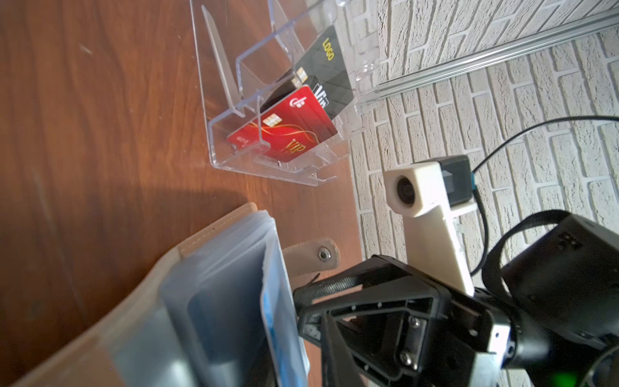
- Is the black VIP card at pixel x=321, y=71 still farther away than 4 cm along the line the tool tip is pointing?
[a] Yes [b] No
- a
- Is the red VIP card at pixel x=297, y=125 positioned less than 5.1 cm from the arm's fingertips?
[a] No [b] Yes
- a
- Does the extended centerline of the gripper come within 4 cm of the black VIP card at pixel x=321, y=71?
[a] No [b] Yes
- a
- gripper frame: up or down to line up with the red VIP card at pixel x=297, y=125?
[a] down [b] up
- b
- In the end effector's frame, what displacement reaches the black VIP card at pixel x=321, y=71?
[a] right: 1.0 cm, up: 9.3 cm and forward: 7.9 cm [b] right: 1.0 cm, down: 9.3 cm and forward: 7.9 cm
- a
